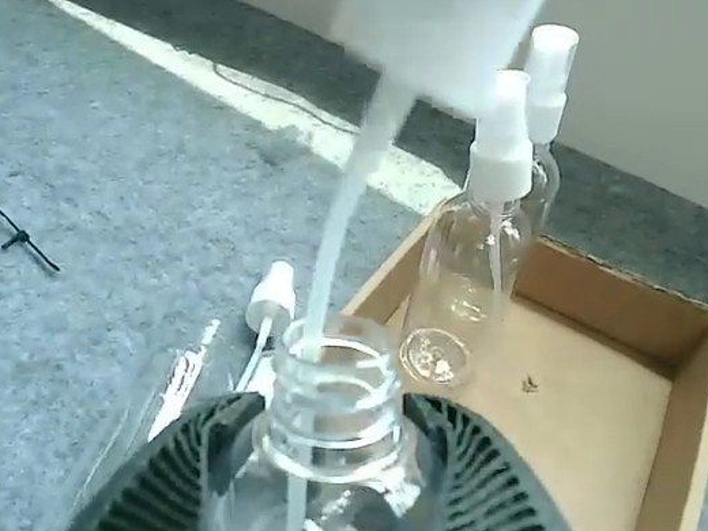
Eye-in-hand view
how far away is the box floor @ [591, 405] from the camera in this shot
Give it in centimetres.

About 29.1 centimetres from the camera.

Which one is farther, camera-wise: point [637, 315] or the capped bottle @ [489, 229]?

Point [637, 315] is farther.

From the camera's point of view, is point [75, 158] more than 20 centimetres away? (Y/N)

Y.

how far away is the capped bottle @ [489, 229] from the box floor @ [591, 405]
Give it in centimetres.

Roughly 11.8 centimetres.

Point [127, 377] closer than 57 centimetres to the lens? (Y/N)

Y.

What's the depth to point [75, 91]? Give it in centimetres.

Approximately 43.9 centimetres.

